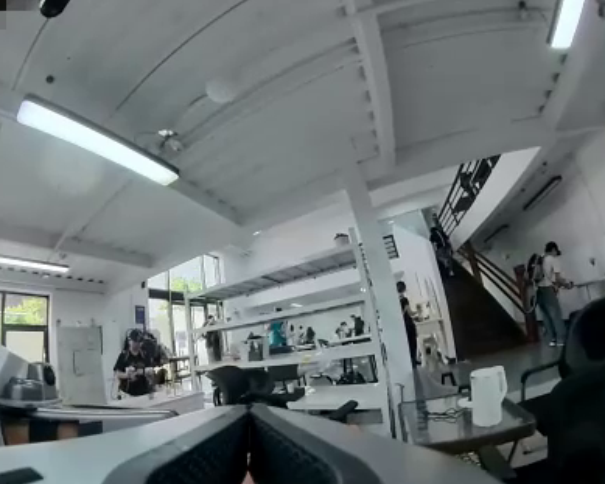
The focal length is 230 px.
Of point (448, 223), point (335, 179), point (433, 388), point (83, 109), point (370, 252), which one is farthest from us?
point (448, 223)

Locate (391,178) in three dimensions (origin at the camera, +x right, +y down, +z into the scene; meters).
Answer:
(0.966, -0.702, 2.577)

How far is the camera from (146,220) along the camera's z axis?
2.55 metres

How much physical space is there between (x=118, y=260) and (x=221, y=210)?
1924mm

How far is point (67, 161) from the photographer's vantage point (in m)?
1.39

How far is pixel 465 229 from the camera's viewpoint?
5172mm

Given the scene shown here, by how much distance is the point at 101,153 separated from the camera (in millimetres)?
1183

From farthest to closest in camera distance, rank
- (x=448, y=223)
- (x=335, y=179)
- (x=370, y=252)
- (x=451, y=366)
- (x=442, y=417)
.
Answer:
(x=448, y=223)
(x=451, y=366)
(x=335, y=179)
(x=370, y=252)
(x=442, y=417)

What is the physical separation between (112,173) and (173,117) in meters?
0.84

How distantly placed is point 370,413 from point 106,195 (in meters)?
3.53

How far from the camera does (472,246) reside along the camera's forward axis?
5240 mm

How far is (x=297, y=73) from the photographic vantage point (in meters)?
1.53

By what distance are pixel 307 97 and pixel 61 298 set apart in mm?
5077

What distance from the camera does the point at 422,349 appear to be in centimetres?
391.5

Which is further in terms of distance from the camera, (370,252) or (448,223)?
(448,223)

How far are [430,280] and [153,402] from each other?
4.41m

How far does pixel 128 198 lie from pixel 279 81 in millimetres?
1871

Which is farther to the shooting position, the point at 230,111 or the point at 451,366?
the point at 451,366

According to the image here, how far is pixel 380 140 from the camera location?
2.19m

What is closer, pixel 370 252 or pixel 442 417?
pixel 442 417

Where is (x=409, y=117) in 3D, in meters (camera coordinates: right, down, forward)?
(1.009, -1.162, 2.094)

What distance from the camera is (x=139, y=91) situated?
4.080 feet

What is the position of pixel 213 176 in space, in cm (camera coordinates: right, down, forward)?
(-87.7, -69.2, 228.9)
